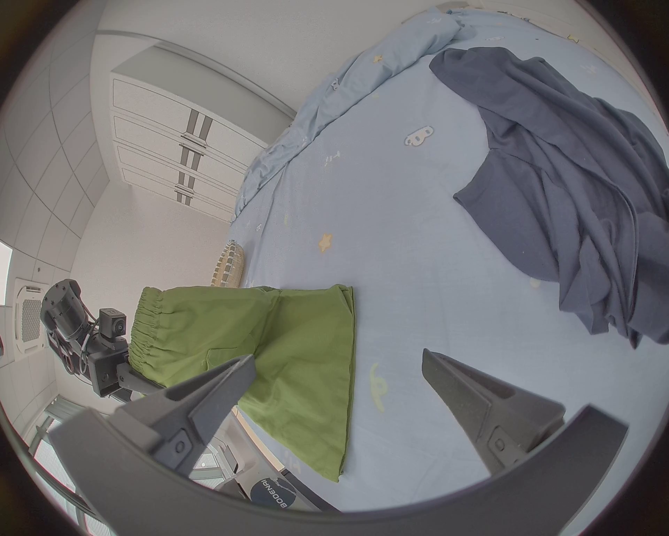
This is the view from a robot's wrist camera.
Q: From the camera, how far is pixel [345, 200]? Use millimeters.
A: Estimated at 314mm.
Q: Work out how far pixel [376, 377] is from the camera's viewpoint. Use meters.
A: Somewhere near 0.179m.
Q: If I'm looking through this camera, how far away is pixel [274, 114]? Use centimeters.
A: 120.9cm, roughly.
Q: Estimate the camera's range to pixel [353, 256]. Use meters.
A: It's roughly 0.260m from the lens.
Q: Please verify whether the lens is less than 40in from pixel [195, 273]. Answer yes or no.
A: no
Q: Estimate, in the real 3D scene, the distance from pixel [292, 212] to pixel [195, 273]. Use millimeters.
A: Estimated: 2545mm.
